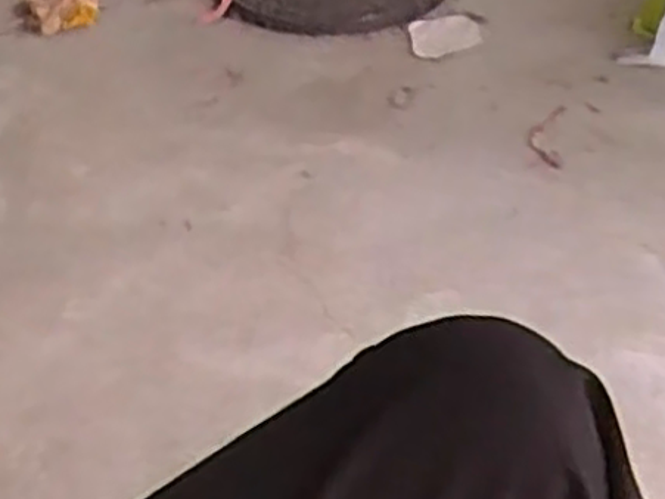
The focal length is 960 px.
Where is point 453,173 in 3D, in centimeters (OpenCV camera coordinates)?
(14.9, -9.4, 118.2)

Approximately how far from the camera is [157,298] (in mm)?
1053

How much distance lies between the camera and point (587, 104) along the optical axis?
1.277m

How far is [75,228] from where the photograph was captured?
116.4cm

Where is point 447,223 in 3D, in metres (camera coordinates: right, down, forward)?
(0.133, -0.030, 1.110)

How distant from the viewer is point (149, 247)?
1.130 metres

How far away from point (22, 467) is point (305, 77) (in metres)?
0.690

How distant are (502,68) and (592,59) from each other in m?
0.133

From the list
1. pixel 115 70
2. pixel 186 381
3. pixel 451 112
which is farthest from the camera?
pixel 115 70

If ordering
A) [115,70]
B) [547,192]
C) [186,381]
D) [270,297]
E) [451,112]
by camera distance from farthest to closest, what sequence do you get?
[115,70] > [451,112] > [547,192] > [270,297] > [186,381]

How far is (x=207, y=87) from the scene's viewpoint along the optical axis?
1.377 m

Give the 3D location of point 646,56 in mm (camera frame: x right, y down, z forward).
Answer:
(439, -270, 1336)

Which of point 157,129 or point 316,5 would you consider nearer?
point 157,129

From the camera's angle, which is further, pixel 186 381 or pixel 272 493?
pixel 186 381

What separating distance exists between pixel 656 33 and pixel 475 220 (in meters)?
0.434

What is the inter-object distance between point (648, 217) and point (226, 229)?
488 millimetres

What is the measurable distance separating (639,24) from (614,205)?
41.2 cm

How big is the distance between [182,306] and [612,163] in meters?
0.563

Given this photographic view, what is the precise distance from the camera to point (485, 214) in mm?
1125

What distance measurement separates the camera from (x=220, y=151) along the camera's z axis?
4.079 feet

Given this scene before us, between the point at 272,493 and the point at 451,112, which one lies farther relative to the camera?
the point at 451,112

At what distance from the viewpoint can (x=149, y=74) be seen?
142.8 cm

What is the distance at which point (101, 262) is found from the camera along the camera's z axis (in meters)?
1.118
